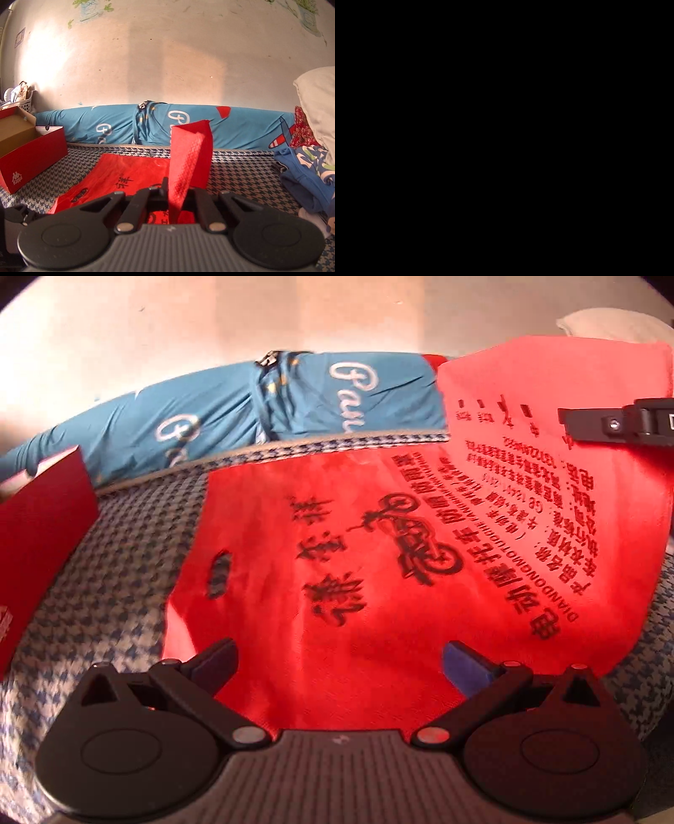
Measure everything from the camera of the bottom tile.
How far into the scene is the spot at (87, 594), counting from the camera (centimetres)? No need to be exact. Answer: 25 centimetres.
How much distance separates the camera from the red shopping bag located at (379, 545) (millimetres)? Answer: 272 millimetres.
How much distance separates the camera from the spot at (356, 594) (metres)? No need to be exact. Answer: 0.23 metres.
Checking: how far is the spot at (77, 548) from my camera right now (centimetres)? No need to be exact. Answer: 32 centimetres.
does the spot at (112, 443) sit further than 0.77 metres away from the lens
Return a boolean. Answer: False
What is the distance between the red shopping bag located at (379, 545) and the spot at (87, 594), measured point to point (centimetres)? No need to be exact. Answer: 30 centimetres.
